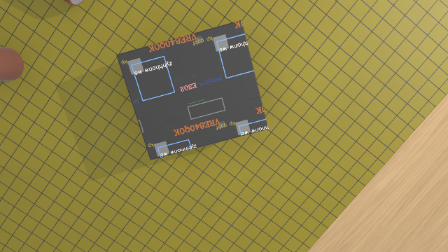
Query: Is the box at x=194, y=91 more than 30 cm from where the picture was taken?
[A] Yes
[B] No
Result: [B]
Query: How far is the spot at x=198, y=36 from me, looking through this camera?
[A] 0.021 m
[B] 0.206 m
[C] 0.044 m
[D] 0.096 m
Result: [B]
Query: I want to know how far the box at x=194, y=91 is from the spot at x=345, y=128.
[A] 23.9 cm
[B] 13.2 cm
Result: [B]
